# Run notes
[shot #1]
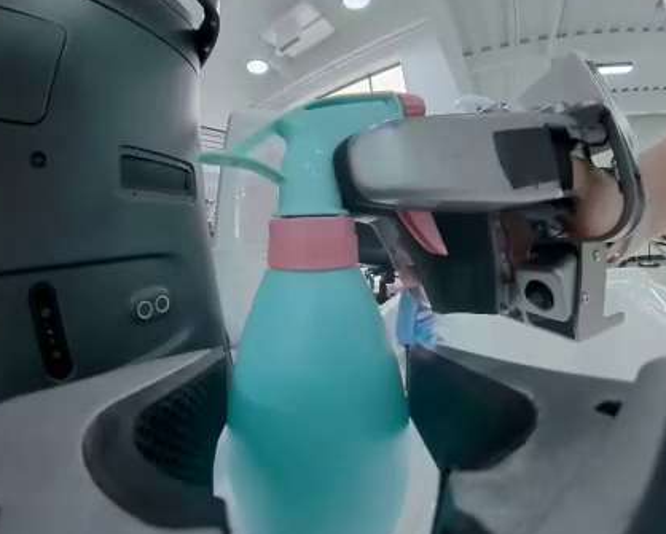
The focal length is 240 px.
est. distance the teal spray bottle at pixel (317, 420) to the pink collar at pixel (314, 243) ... 5cm
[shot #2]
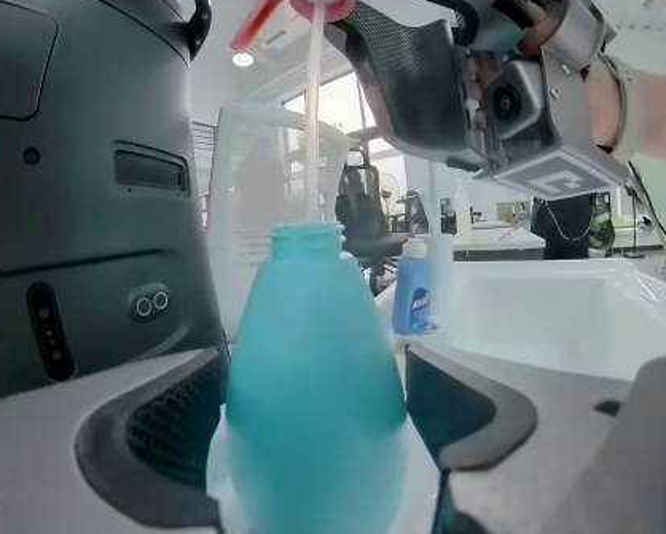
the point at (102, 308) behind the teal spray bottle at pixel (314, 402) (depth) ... 11cm
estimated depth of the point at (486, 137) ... 11cm
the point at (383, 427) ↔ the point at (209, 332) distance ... 35cm
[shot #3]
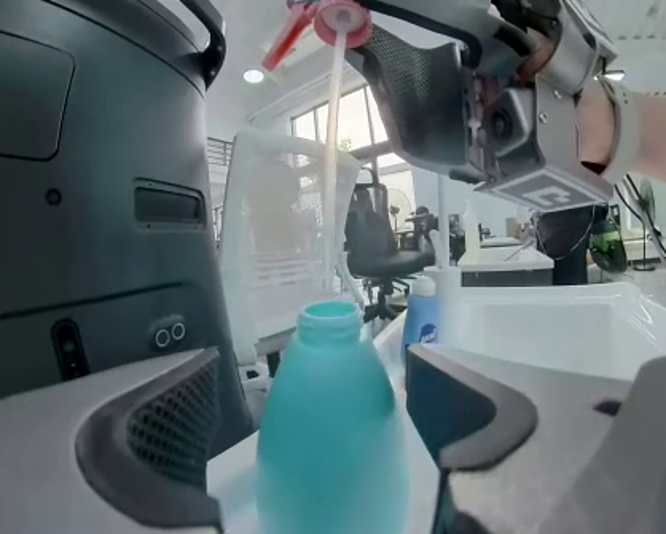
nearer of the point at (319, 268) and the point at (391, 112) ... The point at (391, 112)
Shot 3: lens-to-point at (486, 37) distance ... 8cm
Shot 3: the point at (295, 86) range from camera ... 491cm
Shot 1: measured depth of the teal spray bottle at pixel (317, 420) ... 7cm
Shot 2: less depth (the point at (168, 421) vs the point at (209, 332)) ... The point at (168, 421)
